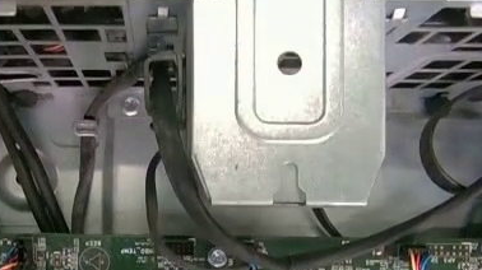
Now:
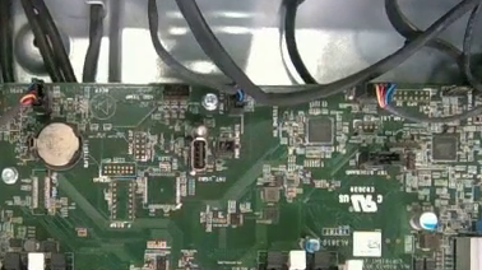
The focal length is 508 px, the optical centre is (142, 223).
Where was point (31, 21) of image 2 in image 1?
[12, 157]
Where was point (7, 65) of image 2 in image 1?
out of view
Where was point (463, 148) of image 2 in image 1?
out of view
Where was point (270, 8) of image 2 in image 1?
hidden
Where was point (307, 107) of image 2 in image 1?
[329, 265]
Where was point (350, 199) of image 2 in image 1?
out of view
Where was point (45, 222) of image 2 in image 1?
out of view
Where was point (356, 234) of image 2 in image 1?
out of view
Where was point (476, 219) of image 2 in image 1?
out of view
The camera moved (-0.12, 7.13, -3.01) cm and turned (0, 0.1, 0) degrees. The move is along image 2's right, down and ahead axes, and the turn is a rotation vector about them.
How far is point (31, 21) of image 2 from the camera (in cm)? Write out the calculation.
Match in image 1: (12, 157)
Lens distortion: small
Without the rotation = (12, 157) rotated by (0, -0.1, 0) degrees = (11, 157)
Shift in y = 157 - 21 = 136 px
Pixels from centre = 157 - 223 = -66 px
Depth = (focal length * move down - pixels from centre * move ahead) / shift = (508 * 7.13 - (-66) * (-3.01)) / 136 = (3622.04 - 198.66) / 136 = 3423.38 / 136 = 25.2 cm
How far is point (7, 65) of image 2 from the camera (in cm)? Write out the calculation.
Match in image 1: out of view, so can't triangulate
Depth: about 25.3 cm
